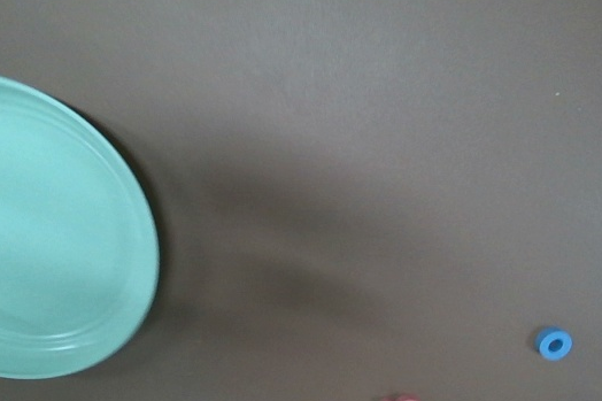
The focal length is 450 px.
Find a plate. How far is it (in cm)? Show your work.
Pixel: (43, 248)
Endpoints: (41, 92), (41, 377)
Size in the image = 377 - 92 = 285 px
Actual size ≈ 19.4 cm
Depth = focal length · actual size / size in the image = 450 · 19.4 / 285 = 30.6 cm
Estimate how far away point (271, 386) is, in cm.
35.2
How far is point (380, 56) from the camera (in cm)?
27.4
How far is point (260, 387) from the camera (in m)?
0.353
